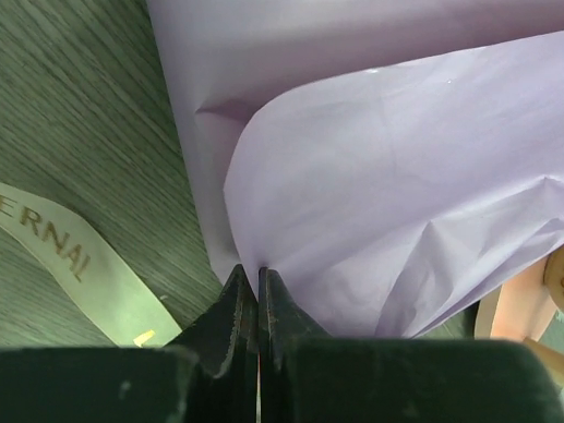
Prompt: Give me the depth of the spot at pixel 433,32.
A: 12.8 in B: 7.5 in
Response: B

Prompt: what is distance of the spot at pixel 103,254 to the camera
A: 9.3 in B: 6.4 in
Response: B

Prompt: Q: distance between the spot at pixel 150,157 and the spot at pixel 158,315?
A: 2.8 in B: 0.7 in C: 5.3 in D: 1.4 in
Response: A

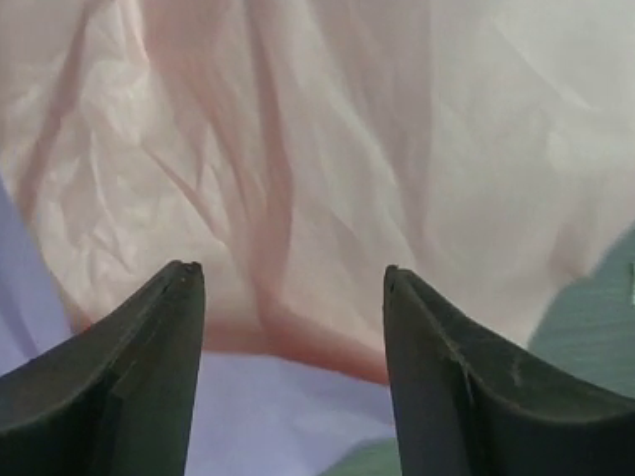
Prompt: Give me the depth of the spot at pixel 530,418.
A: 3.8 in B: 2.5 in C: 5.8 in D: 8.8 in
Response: B

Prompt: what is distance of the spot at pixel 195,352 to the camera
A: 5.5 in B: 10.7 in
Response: A

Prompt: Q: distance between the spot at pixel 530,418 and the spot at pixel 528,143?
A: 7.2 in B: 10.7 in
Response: A

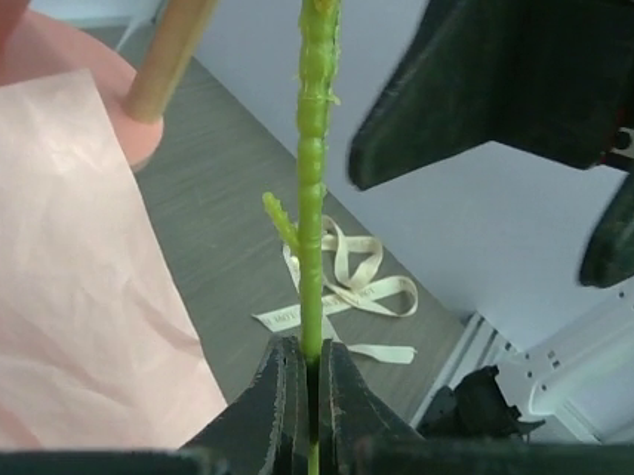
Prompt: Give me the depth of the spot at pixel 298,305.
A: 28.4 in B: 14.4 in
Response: A

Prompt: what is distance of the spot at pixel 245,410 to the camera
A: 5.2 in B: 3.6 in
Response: B

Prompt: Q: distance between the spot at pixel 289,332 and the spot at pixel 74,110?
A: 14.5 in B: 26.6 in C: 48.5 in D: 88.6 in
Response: A

